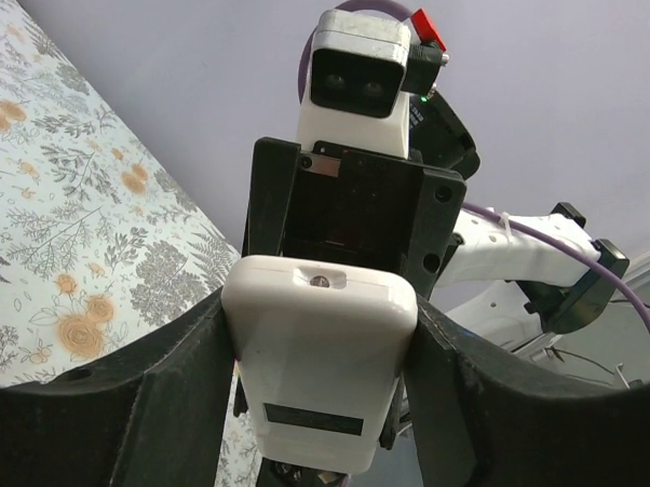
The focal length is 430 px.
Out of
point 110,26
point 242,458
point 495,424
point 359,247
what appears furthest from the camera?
point 110,26

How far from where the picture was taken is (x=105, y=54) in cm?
69.5

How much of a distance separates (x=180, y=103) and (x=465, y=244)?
0.561 m

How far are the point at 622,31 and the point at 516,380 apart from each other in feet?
2.551

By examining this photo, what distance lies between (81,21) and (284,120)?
1.197 ft

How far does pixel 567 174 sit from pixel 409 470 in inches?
22.42

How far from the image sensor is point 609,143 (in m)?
0.687

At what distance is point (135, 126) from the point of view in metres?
0.729

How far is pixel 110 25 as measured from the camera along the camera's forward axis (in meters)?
0.682

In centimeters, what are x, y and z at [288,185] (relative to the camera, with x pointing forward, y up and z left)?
(19.8, 2.7, 1.7)

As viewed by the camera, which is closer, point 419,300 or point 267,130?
point 419,300

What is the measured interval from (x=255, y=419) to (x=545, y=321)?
41.7cm

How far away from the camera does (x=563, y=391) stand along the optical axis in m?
0.062

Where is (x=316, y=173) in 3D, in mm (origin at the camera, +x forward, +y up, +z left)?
(216, 36, 4)

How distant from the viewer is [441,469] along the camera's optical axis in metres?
0.088

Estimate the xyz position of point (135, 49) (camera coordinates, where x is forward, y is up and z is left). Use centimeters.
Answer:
(69.1, 32.0, 31.2)

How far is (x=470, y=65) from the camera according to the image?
0.665 m

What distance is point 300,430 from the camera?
6.19 inches

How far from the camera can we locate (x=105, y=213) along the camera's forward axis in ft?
1.660

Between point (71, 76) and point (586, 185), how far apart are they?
84.6 cm

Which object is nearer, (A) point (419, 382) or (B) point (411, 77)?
(A) point (419, 382)

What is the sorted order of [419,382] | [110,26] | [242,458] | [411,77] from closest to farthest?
[419,382], [411,77], [242,458], [110,26]

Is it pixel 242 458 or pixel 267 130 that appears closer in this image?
pixel 242 458
